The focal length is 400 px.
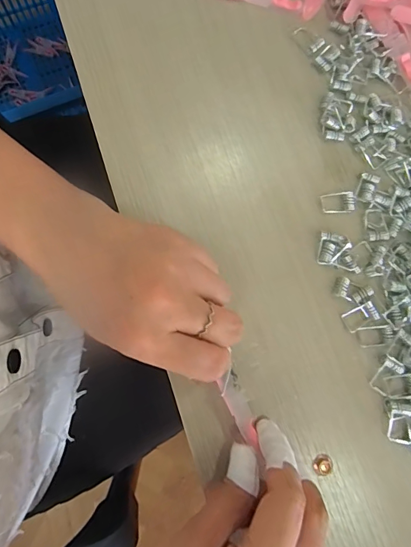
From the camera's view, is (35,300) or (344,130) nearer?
(344,130)

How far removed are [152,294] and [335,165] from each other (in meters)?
0.173

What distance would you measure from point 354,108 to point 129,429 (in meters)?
0.375

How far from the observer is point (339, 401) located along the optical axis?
285 mm

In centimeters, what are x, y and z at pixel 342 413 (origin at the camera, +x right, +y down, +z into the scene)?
(8.7, 8.6, 28.6)

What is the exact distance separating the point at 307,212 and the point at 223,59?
0.130 metres

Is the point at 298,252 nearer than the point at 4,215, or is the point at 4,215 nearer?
the point at 4,215

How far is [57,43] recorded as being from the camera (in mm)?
932

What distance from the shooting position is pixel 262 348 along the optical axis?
276mm

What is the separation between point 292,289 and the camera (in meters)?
0.280

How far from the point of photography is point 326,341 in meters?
0.284

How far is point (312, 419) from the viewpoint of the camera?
0.928ft

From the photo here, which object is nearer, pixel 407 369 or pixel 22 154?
pixel 22 154

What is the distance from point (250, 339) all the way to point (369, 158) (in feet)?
0.511

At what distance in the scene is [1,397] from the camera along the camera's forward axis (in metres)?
0.244

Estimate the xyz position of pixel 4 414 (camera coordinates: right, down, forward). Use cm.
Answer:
(-11.8, 7.9, 24.4)

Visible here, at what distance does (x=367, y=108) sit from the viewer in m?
0.286

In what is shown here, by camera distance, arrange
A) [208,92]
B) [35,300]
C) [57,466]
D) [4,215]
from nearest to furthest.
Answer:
[4,215], [208,92], [35,300], [57,466]

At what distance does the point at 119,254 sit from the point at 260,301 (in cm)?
10.4

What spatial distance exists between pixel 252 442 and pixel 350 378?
0.267ft

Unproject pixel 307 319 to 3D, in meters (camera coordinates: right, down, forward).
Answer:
(0.067, 0.027, 0.281)

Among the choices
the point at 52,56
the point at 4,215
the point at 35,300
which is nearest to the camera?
the point at 4,215

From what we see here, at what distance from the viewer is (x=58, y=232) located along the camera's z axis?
0.223 meters
